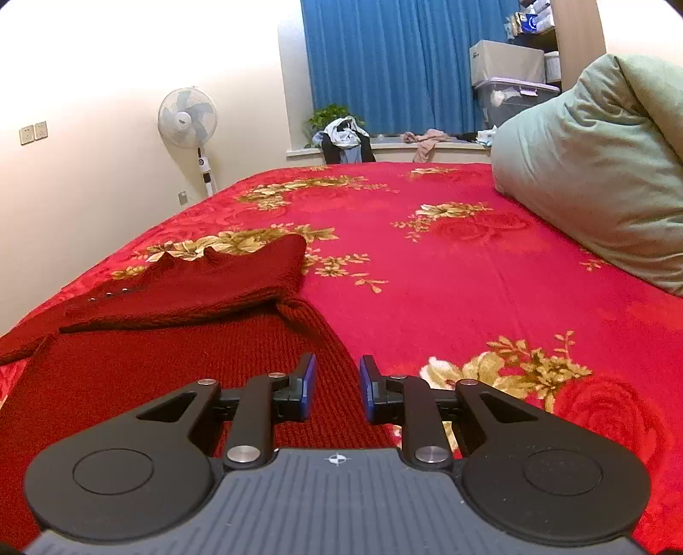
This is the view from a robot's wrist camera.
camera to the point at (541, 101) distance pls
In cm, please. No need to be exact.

148

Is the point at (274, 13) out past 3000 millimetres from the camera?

no

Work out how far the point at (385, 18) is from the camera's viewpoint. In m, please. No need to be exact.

1.87

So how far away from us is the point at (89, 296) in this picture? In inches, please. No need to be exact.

19

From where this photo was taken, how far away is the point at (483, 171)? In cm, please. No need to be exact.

120

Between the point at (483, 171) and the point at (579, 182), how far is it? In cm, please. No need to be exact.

79

